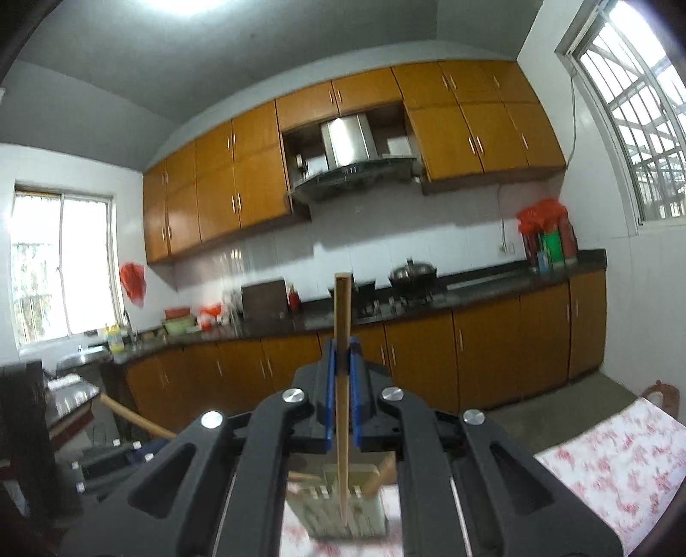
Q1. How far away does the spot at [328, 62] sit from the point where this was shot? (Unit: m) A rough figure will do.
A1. 1.6 m

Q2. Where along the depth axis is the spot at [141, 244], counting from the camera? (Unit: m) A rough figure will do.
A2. 2.0 m

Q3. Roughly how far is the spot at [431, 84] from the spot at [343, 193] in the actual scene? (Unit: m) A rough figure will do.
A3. 1.1 m

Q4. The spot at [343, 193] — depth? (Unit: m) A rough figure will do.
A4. 1.8 m

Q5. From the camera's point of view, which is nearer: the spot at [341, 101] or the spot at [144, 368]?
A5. The spot at [144, 368]

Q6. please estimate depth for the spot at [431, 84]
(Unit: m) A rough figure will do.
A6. 1.4 m

